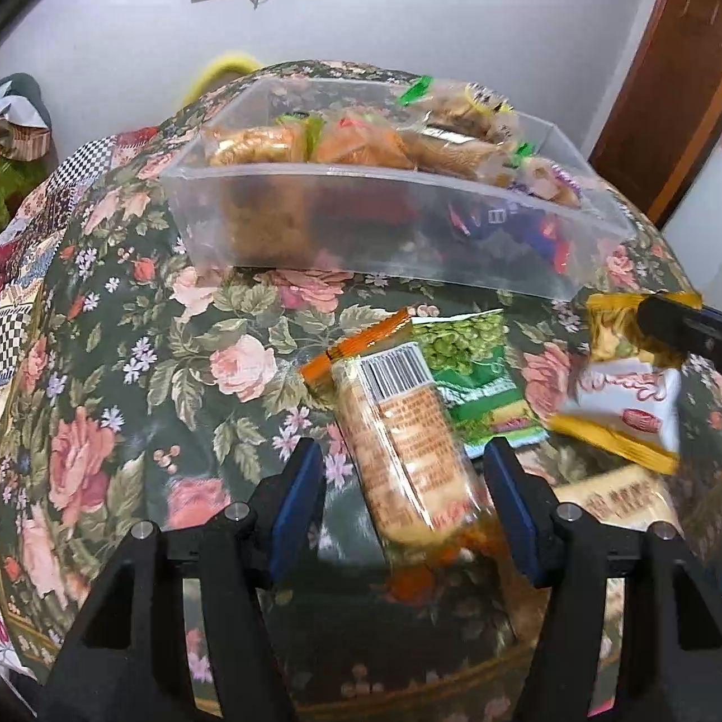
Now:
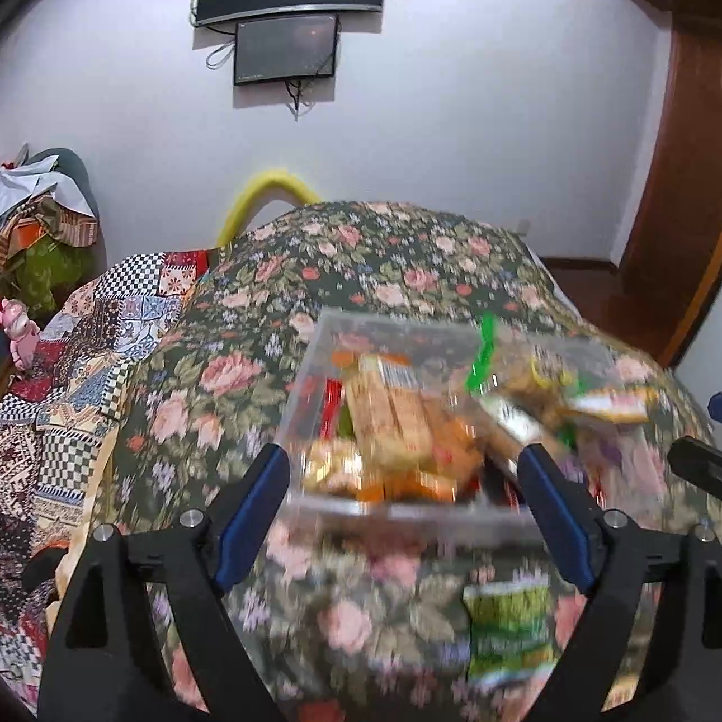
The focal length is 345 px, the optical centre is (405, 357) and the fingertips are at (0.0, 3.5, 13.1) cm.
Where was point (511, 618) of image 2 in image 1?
[459, 353]
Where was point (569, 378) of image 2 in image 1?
[508, 111]
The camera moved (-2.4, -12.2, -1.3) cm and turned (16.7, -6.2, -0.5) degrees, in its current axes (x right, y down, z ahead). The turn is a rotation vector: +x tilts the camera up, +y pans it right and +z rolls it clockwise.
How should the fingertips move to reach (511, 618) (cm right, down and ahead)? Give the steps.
Same point in image 1: (459, 353)
Lens distortion: too large to triangulate
Estimated depth ≈ 15.8 cm
Right of the camera ≈ 6.5 cm
Down from the camera ≈ 16.0 cm
Offset = (right, down, depth) - fingertips = (6.5, 16.0, 15.8) - (0.0, 3.5, 13.1) = (6.5, 12.5, 2.7) cm
Between the fingers? no
